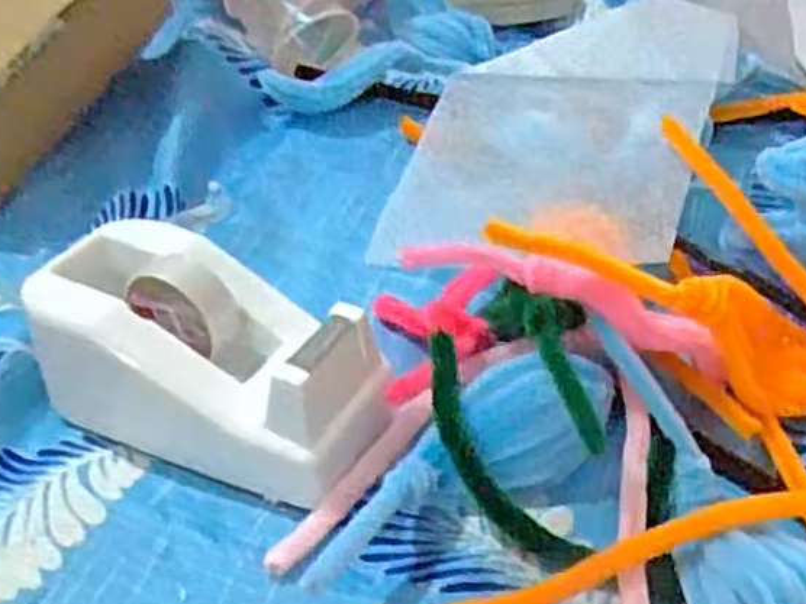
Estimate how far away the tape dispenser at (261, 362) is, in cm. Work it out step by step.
Edges: (22, 284), (382, 429)
Physical span: about 11.3 cm
Apparent span = sqrt((382 - 22)^2 + (429 - 284)^2) = 388 px
Focal length: about 990 px
Depth = focal length * physical span / apparent span = 990 * 11.3 / 388 = 28.8 cm
